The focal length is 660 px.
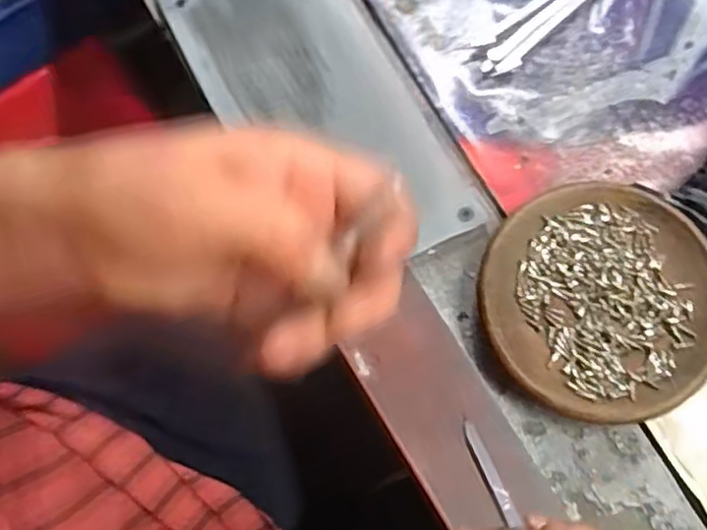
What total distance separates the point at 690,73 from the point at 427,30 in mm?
145

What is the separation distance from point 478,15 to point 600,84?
0.255ft

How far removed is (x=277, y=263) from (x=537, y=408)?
0.517ft

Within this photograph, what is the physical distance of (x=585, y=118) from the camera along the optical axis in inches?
13.57

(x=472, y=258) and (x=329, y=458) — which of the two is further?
(x=329, y=458)

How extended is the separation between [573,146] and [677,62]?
78mm

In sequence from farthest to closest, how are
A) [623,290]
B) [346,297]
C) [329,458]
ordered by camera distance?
[329,458]
[623,290]
[346,297]

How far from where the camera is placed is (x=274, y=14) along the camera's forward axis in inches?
14.69

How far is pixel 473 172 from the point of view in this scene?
0.344m

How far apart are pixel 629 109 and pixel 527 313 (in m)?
0.128

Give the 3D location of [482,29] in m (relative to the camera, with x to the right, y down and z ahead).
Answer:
(0.072, -0.128, 0.366)

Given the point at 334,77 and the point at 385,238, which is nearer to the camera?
the point at 385,238

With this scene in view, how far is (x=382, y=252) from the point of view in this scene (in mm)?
231

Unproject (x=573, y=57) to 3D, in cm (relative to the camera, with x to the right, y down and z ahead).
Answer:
(12.1, -11.3, 35.9)

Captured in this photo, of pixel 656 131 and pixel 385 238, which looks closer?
pixel 385 238

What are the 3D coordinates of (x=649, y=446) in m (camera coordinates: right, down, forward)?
(0.141, 0.086, 0.295)

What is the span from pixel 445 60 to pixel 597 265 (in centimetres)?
14.1

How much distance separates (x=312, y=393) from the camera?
0.467 meters

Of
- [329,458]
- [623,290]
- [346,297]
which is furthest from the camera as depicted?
[329,458]

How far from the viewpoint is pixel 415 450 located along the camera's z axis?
30.9 centimetres

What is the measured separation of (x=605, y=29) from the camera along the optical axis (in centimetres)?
36.2

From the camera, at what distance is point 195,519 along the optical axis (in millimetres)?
361

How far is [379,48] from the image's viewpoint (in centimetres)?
36.6
